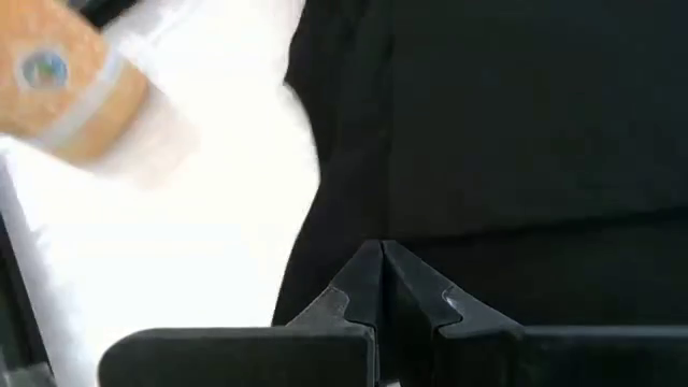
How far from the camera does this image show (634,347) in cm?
3.5

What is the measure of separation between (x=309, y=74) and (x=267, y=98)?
0.095ft

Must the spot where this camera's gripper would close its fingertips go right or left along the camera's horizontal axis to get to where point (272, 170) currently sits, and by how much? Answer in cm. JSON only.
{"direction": "left", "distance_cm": 4.8}

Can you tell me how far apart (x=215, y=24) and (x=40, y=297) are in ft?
0.619

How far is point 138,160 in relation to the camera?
20.1 cm

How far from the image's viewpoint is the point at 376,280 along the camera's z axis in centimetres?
7.7

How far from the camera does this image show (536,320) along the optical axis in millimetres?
120

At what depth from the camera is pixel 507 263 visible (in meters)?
0.128

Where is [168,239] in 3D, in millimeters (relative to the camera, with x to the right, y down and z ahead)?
(-91, 22, 177)

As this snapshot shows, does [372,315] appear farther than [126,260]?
No

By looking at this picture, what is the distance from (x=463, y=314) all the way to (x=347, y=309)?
0.021m

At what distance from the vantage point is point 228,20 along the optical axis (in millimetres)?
226

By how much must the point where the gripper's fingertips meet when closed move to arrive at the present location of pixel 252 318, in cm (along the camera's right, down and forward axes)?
(-5.2, 3.4, 4.2)

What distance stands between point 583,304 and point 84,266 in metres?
0.230

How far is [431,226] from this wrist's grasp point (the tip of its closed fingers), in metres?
0.038

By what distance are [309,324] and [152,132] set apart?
0.634 ft

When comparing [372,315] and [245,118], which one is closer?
[372,315]

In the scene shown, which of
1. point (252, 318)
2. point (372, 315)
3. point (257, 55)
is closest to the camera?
point (372, 315)

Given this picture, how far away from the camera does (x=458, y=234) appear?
13.5 centimetres

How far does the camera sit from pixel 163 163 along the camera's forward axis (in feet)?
0.641

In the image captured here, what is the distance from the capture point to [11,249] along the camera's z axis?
19.7 centimetres

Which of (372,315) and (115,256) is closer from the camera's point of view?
(372,315)

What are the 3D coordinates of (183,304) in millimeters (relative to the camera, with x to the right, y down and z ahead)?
(-76, 50, 162)

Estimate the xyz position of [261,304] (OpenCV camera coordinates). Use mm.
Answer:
(-38, 48, 153)

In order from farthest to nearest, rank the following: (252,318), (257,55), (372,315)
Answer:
(257,55)
(252,318)
(372,315)

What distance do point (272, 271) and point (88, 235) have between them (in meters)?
0.113

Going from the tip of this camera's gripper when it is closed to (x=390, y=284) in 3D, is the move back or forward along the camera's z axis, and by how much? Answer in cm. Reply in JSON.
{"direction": "back", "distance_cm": 2.4}
